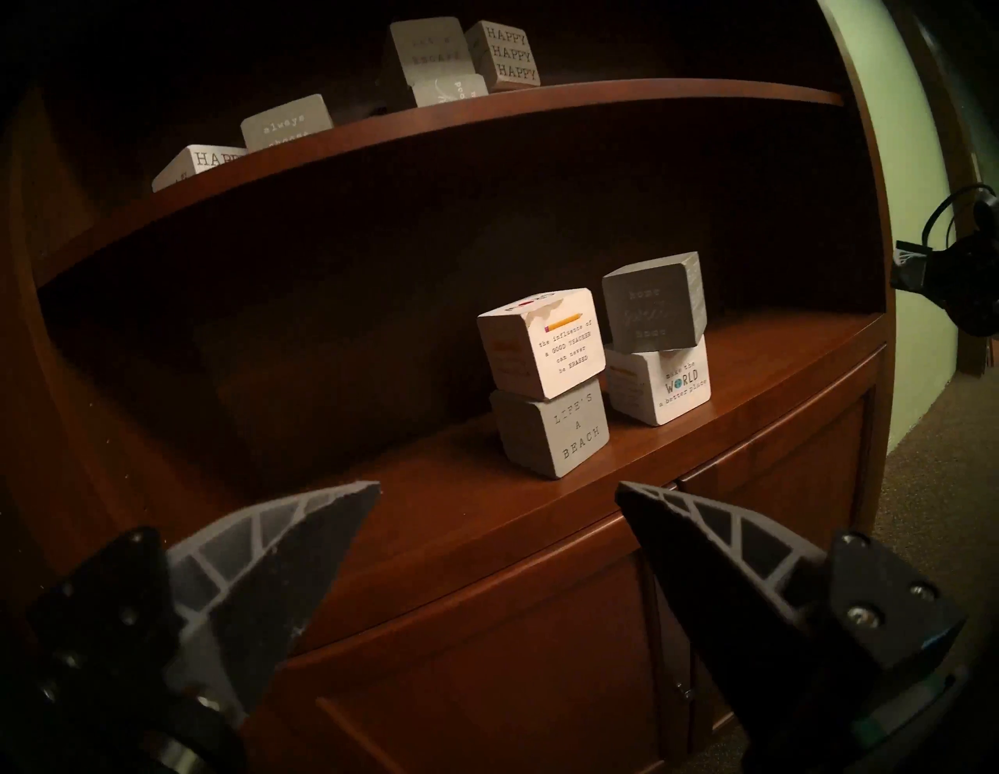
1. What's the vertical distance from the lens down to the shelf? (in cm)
It's 18.6 cm up.
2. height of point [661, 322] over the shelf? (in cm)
Its height is 9.9 cm.
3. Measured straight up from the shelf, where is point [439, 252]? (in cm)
Its height is 22.9 cm.
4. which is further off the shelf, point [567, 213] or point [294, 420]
It's point [567, 213].
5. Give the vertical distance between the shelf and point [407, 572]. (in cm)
Its height is 0.0 cm.
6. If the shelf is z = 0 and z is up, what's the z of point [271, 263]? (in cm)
Its height is 28.2 cm.
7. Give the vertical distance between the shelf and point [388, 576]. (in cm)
It's 0.0 cm up.
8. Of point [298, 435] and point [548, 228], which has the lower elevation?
It's point [298, 435].
